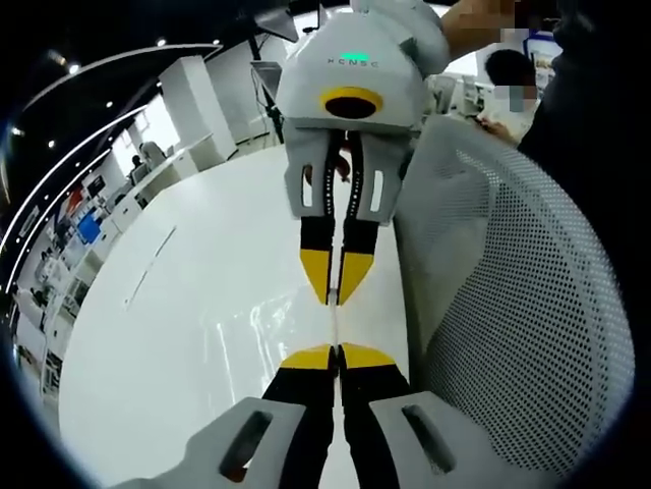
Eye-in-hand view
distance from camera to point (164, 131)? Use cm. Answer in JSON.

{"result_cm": 338.4}

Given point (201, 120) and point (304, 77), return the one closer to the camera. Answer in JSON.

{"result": "point (304, 77)"}

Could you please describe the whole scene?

A white table fills much of the view, with two grey and black grippers with yellow tips facing each other over it and a white mesh basket to the right. Behind it is a bright office-like room with white desks, ceiling lights and a few people.

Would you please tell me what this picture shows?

It shows two yellow-tipped grippers meeting over a white table beside a white mesh basket in a large indoor workspace.

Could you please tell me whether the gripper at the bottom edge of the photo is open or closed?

It looks closed or very nearly closed.

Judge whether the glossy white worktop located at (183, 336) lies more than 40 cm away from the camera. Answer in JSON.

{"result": false}

